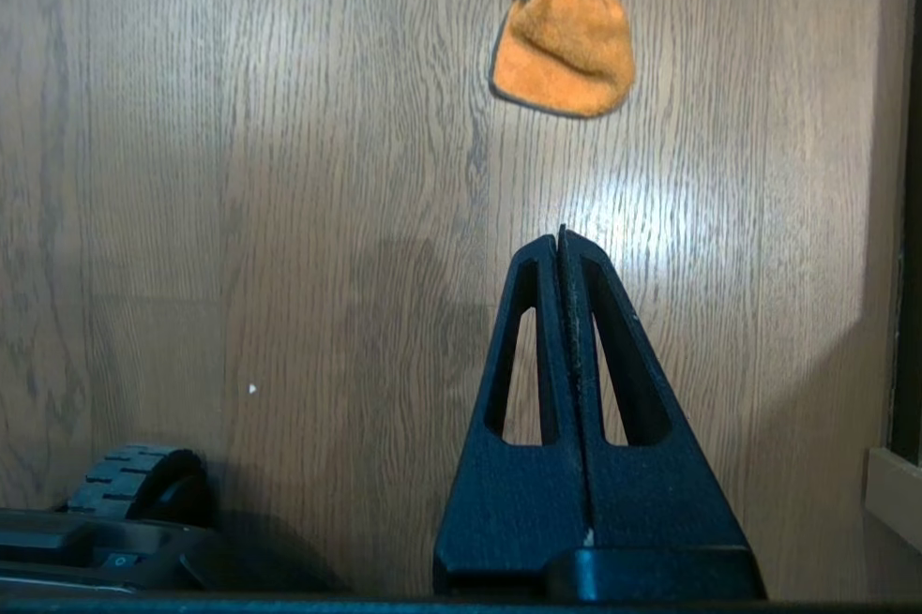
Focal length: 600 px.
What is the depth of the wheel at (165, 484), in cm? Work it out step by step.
Physical size ≈ 10.8 cm
Edges: (85, 478), (209, 488)
Size in pixels = √((209 - 85)² + (488 - 478)²) = 124 px
Depth = focal length × physical size / size in pixels = 600 × 10.8 / 124 = 52.3 cm
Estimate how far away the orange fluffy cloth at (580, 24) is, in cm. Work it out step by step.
Physical size ≈ 10.9 cm
Edges: (507, 18), (628, 29)
Size in pixels = √((628 - 507)² + (29 - 18)²) = 121 px
Depth = focal length × physical size / size in pixels = 600 × 10.9 / 121 = 54.0 cm
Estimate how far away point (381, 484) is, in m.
0.578
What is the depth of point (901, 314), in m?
0.544
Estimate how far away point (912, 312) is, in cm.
52.8
